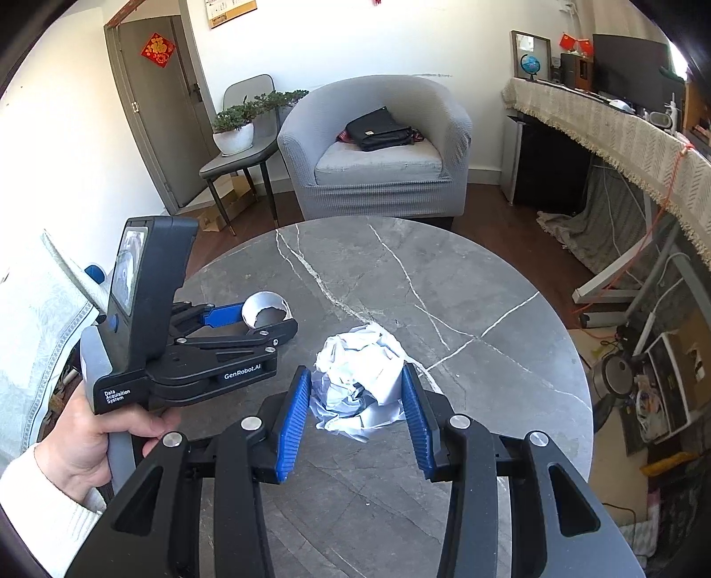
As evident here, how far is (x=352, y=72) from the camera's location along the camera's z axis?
1071 mm

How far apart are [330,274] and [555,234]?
4.182 feet

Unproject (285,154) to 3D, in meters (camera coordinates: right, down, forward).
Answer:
(-0.257, -0.534, 0.881)

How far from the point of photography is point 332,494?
0.149 metres

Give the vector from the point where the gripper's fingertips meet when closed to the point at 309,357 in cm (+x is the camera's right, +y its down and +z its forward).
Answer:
(-4.0, 1.3, 9.8)

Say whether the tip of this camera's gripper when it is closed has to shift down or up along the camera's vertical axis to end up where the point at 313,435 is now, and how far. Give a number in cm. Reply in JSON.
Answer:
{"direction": "down", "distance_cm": 6.3}

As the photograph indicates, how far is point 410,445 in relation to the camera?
16.5cm

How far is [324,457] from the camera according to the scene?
16.8cm

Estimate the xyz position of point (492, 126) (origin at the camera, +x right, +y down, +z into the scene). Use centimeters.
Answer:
(77.3, -97.2, 116.0)

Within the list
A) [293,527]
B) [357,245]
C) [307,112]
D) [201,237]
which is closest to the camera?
[293,527]

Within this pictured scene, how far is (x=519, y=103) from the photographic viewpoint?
0.914 m

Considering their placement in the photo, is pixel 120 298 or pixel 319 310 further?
pixel 319 310

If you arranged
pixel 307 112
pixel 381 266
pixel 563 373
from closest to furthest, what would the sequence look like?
pixel 563 373
pixel 381 266
pixel 307 112

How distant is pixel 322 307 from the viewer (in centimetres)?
26.4

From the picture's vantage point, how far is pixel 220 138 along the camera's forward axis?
3.558 ft

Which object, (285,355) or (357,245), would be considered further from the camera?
(357,245)

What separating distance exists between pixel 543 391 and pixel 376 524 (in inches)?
6.19

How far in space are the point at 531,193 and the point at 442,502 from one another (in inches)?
59.33

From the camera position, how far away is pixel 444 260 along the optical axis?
28.2 cm

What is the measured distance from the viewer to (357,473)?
15.8cm

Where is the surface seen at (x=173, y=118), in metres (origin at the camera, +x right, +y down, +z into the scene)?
(-1.639, -1.633, 1.632)

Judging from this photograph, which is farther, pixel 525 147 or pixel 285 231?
pixel 525 147

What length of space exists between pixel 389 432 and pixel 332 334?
10.1 cm

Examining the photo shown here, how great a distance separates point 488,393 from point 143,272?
0.764 ft

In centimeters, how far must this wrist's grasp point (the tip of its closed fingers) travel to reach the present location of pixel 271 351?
6.5

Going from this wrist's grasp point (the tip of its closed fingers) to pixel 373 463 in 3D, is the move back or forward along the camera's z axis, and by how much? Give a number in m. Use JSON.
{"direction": "forward", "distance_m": 0.032}

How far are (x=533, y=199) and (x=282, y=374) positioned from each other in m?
1.514
